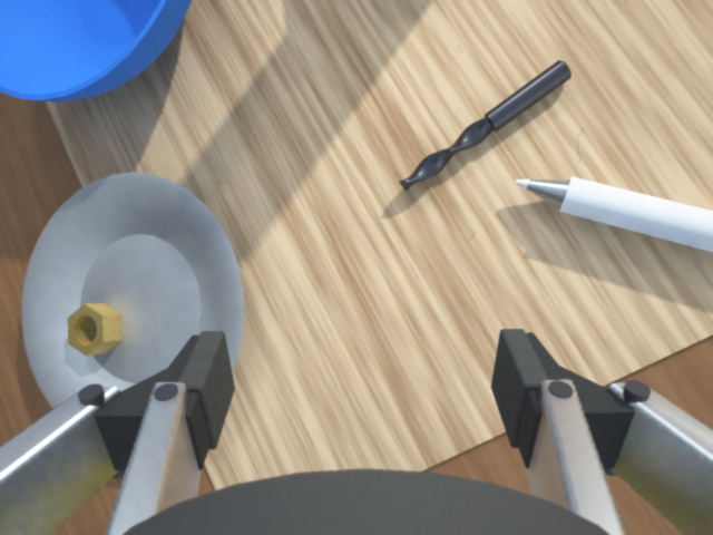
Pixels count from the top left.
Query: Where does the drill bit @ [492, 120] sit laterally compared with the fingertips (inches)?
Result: 2.3 inches right
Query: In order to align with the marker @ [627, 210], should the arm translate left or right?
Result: right
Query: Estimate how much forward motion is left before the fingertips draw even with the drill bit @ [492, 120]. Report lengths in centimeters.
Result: 12.8 centimeters
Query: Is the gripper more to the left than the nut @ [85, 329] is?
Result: no
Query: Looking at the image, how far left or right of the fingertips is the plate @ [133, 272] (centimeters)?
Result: 13.3 centimeters left
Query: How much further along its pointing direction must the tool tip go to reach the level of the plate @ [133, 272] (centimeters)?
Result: 15.0 centimeters
